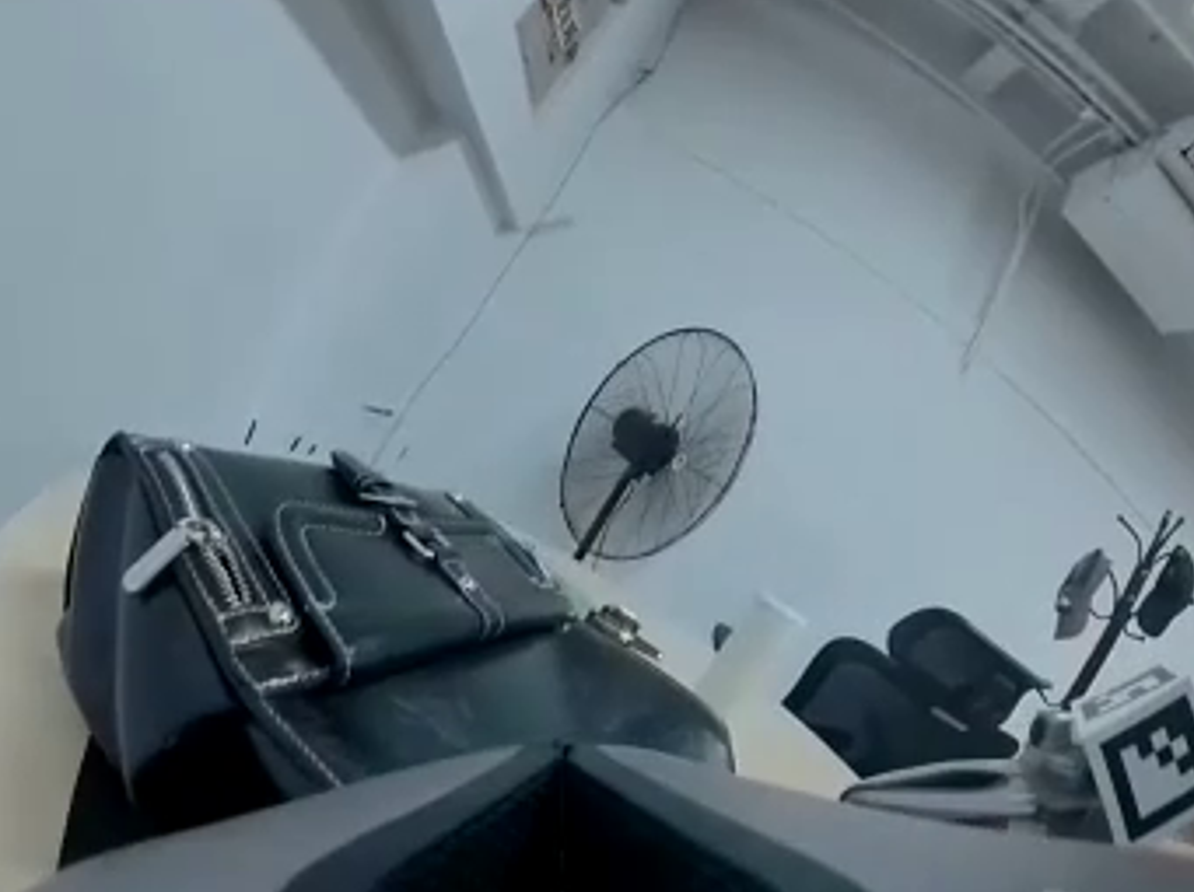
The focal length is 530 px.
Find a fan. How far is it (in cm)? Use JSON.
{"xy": [660, 442], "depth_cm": 157.5}
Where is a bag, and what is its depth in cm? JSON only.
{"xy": [278, 627], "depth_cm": 15.4}
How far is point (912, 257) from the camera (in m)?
1.75
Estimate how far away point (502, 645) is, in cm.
25.2
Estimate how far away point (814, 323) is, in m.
1.77
